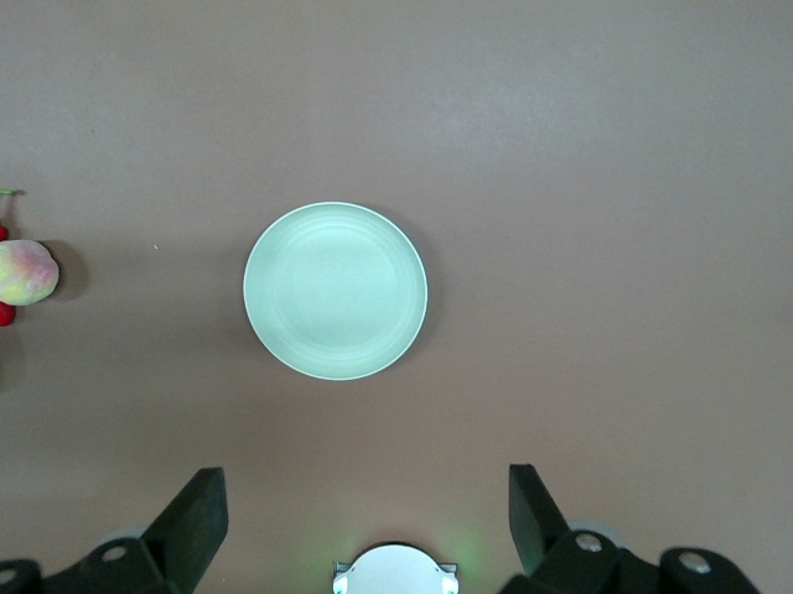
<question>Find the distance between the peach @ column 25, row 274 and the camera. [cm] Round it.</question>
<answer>55 cm</answer>
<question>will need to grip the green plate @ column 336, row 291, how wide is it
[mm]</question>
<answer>227 mm</answer>
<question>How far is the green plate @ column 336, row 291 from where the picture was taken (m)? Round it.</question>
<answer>0.60 m</answer>
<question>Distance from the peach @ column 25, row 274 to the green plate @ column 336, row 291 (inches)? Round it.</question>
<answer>14 in</answer>
